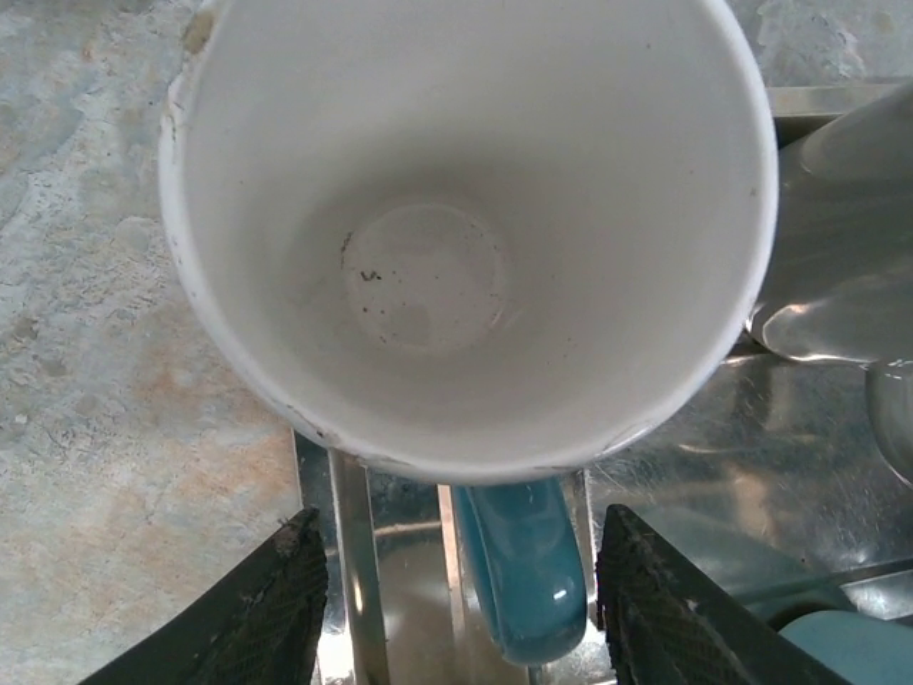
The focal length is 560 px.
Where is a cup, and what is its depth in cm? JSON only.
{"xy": [471, 227], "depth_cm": 16.4}
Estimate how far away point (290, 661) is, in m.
0.079
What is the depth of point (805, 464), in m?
0.196
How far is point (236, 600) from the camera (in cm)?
6.4
